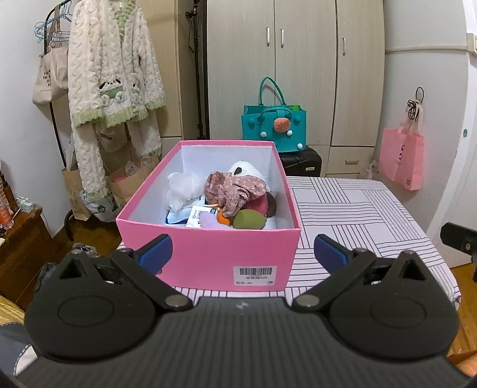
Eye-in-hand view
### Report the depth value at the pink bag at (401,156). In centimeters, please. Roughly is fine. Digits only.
88

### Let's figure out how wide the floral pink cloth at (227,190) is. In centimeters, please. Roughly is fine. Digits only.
8

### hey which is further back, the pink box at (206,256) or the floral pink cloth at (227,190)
floral pink cloth

